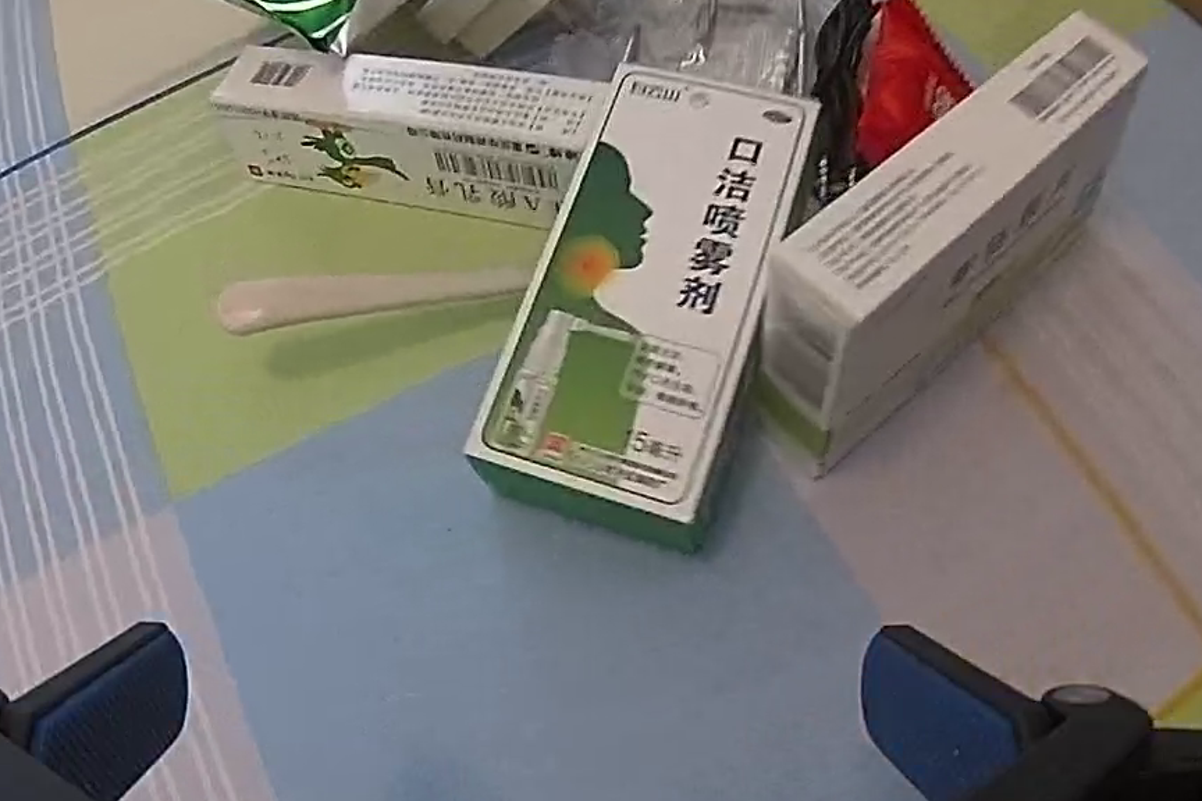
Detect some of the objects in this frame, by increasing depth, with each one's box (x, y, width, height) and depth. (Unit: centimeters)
- white cardboard box: [762, 14, 384, 459]; 19.4 cm
- green tissue pack: [466, 67, 351, 484]; 23.4 cm
- white spoon: [216, 267, 317, 68]; 27.0 cm
- white cardboard box: [211, 46, 397, 182]; 27.9 cm

